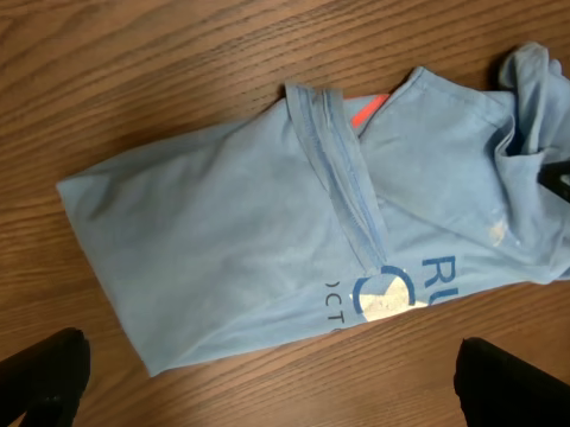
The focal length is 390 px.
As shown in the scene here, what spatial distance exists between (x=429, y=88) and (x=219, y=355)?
0.954 ft

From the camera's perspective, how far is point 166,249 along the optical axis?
31.2 centimetres

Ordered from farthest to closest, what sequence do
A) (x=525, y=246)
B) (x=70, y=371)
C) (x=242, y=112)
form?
(x=525, y=246), (x=242, y=112), (x=70, y=371)

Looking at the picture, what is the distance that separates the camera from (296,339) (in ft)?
1.17

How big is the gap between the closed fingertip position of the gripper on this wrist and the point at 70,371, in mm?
47

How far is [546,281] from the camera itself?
363 millimetres

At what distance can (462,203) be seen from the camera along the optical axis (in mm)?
334

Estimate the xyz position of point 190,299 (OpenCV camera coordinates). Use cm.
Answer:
(-8.1, 7.3, 32.7)

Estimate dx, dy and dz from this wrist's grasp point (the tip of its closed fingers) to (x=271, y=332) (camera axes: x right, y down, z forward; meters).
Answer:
(-0.009, 0.074, 0.255)

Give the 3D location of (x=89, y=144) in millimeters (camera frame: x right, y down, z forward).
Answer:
(-144, -51, 280)

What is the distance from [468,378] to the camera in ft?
0.30

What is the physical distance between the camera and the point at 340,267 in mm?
343

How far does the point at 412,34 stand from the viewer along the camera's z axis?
0.30 meters

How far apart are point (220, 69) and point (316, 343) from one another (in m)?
0.25

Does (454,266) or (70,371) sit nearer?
(70,371)

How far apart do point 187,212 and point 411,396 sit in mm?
298

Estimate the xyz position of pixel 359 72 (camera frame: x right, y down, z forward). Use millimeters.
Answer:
(57, -109, 301)

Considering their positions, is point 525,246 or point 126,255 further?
point 525,246

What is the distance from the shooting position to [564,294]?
1.304ft

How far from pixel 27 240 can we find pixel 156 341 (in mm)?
131

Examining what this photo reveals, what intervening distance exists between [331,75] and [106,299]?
10.11 inches

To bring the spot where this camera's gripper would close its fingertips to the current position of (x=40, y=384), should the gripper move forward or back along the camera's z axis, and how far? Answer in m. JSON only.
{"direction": "back", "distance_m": 0.020}

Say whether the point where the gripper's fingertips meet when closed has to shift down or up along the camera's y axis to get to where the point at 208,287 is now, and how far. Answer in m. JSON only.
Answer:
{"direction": "down", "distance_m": 0.029}

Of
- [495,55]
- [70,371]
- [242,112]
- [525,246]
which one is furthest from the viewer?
[525,246]

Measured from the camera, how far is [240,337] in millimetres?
346

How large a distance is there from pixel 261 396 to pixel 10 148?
30.0cm
